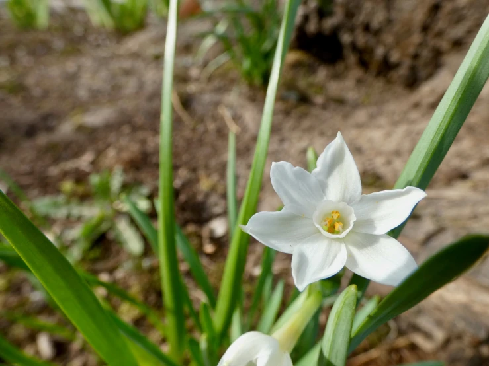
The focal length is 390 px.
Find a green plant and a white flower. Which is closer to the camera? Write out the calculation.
Green plant: at (94, 213), depth ≈ 20.5 cm
White flower: at (336, 220), depth ≈ 8.9 cm
Depths: 8.9 < 20.5
Answer: white flower
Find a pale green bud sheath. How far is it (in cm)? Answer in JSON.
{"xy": [298, 322], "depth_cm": 8.6}
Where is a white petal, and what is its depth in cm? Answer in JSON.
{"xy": [280, 229], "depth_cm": 8.3}
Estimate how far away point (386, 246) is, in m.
0.079
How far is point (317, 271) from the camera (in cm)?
7.7
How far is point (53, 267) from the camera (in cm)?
7.8
